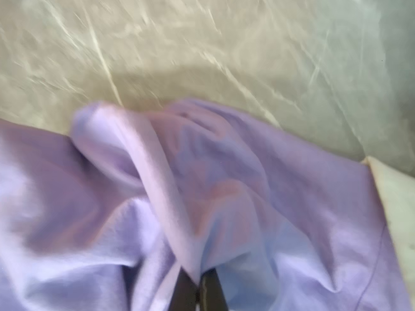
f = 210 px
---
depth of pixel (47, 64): 281 mm
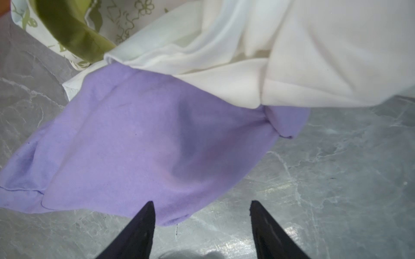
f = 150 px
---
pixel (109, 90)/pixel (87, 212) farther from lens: Pixel (87, 212)
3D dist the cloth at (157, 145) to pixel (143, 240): 74 mm
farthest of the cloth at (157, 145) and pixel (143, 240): The cloth at (157, 145)
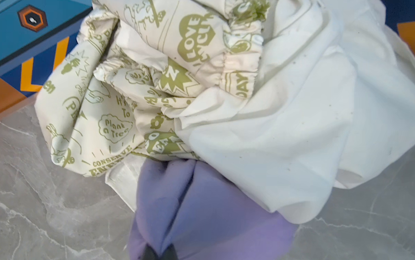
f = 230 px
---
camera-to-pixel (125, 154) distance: 167 mm
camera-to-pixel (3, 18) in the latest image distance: 318 mm
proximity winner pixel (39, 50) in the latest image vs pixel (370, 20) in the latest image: Pixel (370, 20) in the latest image
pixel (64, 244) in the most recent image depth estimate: 296 mm
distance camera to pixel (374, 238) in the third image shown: 267 mm
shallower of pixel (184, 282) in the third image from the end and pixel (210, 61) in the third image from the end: Pixel (184, 282) in the third image from the end
